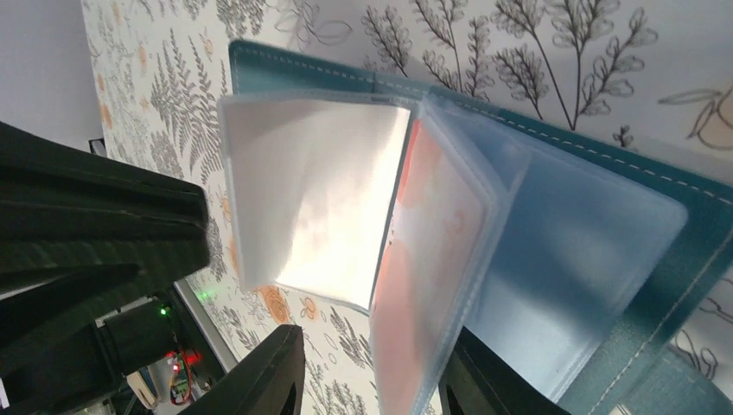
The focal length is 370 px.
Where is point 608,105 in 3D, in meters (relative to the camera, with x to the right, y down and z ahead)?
(0.056, -0.025, 0.086)

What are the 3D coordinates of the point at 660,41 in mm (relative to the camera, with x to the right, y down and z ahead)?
(61, -35, 76)

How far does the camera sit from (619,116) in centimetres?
8.5

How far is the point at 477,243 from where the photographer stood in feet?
0.24

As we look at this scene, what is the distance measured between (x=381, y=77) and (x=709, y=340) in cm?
11.4

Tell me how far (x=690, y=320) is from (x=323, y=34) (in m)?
0.14

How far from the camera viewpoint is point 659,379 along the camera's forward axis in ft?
0.30

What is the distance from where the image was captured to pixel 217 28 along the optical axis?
0.20 meters

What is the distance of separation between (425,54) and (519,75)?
0.104 feet

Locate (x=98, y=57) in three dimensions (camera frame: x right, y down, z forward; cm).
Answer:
(-29.2, -16.6, 39.7)

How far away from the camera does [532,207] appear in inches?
3.85

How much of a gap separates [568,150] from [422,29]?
2.26 inches

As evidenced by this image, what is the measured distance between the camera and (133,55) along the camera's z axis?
31.1cm

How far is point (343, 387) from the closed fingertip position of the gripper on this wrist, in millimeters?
130

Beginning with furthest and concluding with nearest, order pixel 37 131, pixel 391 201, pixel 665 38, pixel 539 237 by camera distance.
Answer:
1. pixel 37 131
2. pixel 391 201
3. pixel 539 237
4. pixel 665 38

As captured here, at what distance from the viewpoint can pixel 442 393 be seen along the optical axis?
90 mm

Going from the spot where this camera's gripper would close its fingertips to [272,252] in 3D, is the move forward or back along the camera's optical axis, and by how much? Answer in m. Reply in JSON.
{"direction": "forward", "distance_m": 0.051}

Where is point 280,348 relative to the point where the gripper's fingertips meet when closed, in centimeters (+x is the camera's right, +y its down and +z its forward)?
(-2.0, -0.5, -1.9)

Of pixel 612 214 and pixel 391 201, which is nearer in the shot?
pixel 612 214

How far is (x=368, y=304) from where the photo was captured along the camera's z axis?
0.538ft

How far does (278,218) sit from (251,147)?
0.099 ft

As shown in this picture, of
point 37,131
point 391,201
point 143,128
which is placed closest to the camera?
point 391,201

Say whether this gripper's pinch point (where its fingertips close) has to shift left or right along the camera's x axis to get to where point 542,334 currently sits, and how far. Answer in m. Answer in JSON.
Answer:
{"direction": "right", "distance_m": 0.048}

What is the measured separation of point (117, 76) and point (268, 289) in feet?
0.93

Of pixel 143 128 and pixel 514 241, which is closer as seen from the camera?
pixel 514 241

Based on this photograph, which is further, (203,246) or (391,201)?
(391,201)

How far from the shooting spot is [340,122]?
0.12 m
